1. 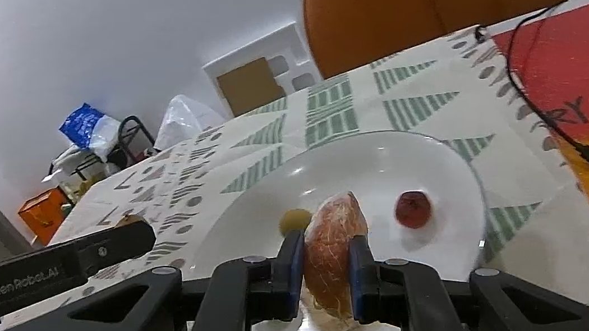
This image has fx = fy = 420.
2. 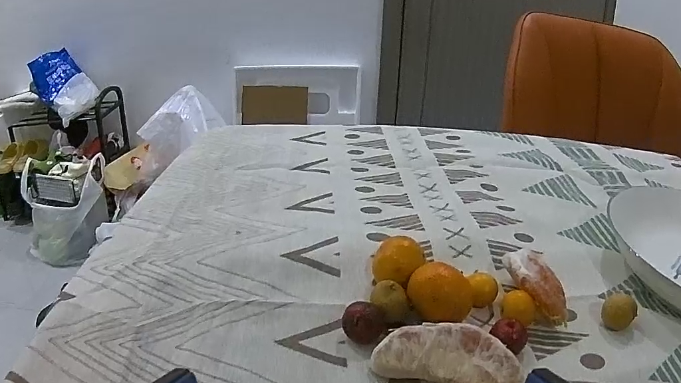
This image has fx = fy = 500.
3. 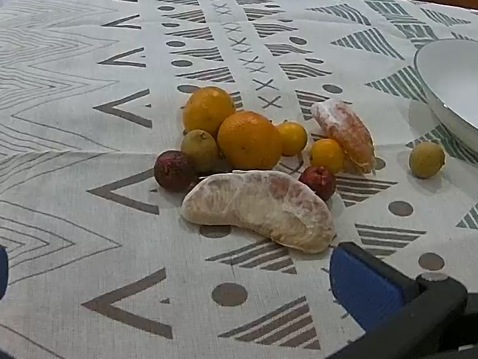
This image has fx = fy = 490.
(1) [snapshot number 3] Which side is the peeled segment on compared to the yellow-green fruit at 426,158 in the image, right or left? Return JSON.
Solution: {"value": "left"}
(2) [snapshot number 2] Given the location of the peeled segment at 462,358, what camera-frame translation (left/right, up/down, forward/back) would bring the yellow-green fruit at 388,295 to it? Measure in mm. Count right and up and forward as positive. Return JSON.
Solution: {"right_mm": 40, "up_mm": -34, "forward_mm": -34}
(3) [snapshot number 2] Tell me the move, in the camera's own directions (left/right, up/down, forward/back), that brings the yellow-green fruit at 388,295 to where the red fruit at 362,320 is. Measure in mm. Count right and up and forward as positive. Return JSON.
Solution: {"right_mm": -16, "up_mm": -13, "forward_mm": -14}
